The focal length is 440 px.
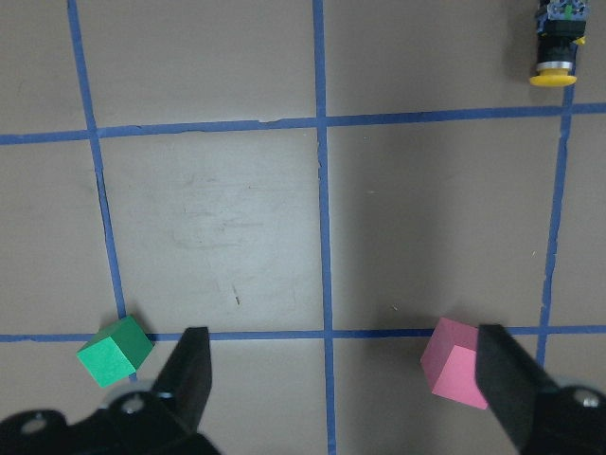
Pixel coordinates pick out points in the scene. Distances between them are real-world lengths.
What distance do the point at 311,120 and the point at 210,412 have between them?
0.368 metres

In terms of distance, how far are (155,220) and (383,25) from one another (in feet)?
1.006

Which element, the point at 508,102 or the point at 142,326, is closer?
the point at 508,102

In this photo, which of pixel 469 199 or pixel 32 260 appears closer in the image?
pixel 469 199

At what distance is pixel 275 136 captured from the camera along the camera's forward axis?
1.478 ft

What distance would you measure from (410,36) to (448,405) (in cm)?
40.9

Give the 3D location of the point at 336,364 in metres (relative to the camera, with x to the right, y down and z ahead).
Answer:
(0.030, 0.161, 0.514)

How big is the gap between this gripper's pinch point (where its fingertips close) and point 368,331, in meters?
0.356

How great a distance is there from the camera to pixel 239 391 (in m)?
0.531

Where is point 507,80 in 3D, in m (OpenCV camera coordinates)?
(0.189, -0.141, 0.426)

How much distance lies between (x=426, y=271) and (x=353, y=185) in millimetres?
124

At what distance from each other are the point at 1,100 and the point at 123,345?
0.284 m

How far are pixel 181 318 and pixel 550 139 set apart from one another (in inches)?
17.21

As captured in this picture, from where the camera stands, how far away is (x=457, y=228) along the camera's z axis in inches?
18.33

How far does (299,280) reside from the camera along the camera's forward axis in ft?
1.607

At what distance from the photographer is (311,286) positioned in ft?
1.611

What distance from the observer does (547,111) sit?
0.432m

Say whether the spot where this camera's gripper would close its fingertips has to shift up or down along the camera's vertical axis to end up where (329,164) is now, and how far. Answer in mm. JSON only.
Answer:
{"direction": "up", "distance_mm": 102}

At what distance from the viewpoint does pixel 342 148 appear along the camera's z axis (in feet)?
1.476

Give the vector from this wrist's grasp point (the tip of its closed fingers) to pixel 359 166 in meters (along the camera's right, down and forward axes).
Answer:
(0.038, -0.100, 0.295)

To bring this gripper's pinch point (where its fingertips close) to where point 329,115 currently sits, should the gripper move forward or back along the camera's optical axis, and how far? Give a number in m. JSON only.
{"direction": "forward", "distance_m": 0.283}

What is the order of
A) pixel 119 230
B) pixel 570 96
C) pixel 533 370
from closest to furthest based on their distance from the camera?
pixel 533 370 < pixel 570 96 < pixel 119 230

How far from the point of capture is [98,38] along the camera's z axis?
1.423ft

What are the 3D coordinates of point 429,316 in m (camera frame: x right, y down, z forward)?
(0.132, 0.100, 0.493)

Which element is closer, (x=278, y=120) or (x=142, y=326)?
(x=278, y=120)

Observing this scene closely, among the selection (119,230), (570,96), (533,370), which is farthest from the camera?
(119,230)

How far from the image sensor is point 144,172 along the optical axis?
46.7 cm
